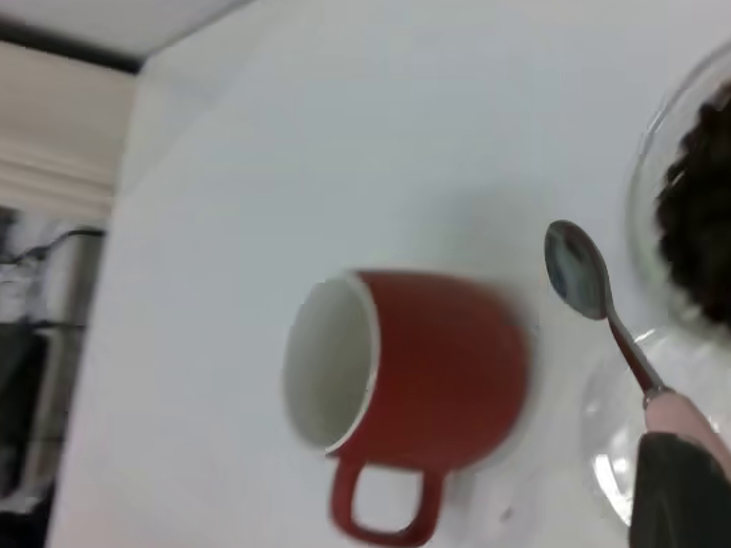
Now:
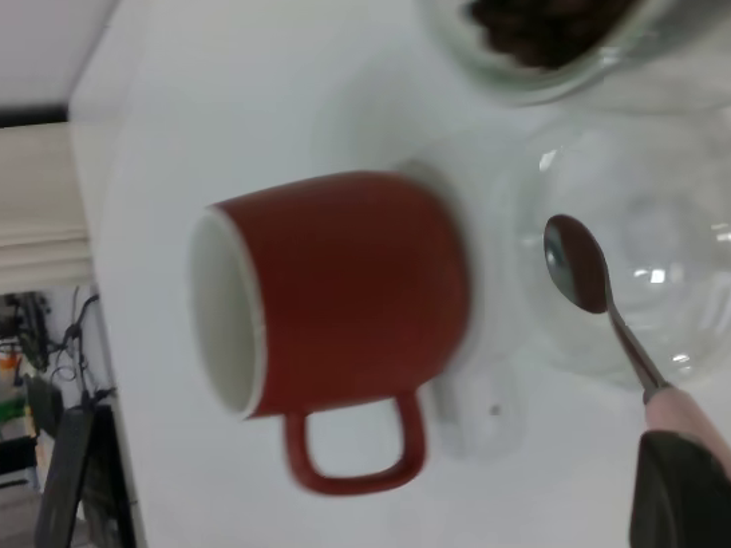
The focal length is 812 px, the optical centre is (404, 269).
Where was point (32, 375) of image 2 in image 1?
out of view
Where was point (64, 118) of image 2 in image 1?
[135, 71]
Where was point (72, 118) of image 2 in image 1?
[144, 76]
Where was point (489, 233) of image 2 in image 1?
[557, 371]
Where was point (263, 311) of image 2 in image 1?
[374, 378]
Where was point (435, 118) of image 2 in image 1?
[541, 259]
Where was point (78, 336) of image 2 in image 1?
[42, 260]
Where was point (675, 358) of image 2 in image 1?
hidden
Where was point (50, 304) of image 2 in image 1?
[18, 217]
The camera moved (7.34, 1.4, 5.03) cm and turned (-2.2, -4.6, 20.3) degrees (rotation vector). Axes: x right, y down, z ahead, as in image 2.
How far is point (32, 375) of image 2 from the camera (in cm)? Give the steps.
Match in image 1: out of view, so can't triangulate
Depth ≈ 198.3 cm
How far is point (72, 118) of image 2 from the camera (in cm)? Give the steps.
Match in image 1: (144, 76)
Lens distortion: small
Without the rotation = (144, 76) rotated by (2.2, 4.6, -20.3) degrees = (156, 138)
Shift in x = 156 − 72 = 84 px
Pixels from centre = 156 − 404 = -248 px
Depth = (focal length × move right − pixels from centre × move ahead) ÷ shift = (812 × 7.34 − (-248) × 5.03) ÷ 84 = (5960.08 − (-1247.44)) ÷ 84 = 7207.52 ÷ 84 = 85.8 cm
